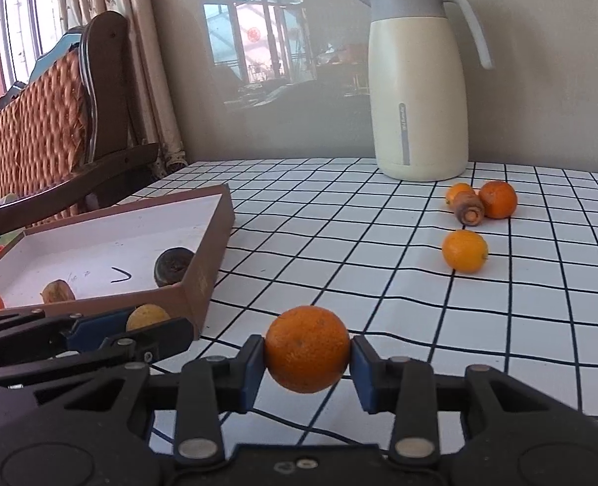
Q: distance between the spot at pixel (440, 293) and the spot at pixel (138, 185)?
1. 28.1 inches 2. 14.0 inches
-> 1
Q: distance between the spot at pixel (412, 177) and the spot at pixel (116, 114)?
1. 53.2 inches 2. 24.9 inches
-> 2
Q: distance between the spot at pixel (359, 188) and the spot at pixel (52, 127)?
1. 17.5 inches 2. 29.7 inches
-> 2
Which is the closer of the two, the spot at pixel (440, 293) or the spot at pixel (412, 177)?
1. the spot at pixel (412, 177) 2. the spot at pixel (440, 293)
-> 2
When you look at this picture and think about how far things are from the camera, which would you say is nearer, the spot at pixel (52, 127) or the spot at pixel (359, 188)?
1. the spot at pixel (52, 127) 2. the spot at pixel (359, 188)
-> 2
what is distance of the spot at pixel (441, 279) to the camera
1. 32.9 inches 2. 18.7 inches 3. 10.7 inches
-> 3
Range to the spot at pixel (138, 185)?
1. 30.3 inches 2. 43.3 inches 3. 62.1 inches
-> 1
